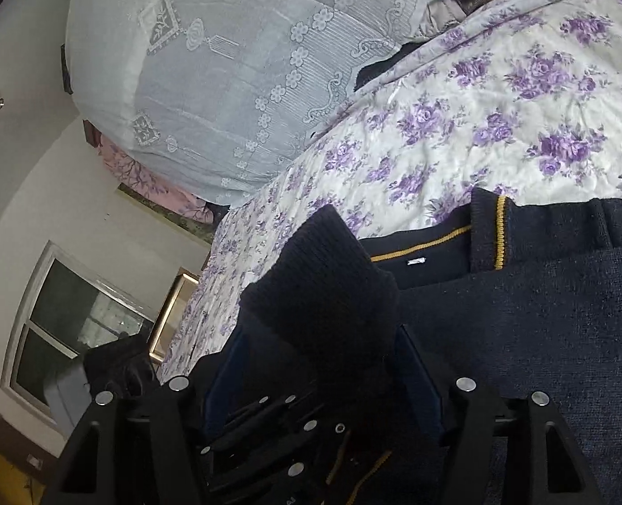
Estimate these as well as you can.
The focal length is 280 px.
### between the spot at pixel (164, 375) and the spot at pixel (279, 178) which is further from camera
spot at pixel (164, 375)

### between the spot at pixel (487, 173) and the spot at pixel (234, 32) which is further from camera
spot at pixel (234, 32)

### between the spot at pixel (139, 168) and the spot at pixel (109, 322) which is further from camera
spot at pixel (109, 322)

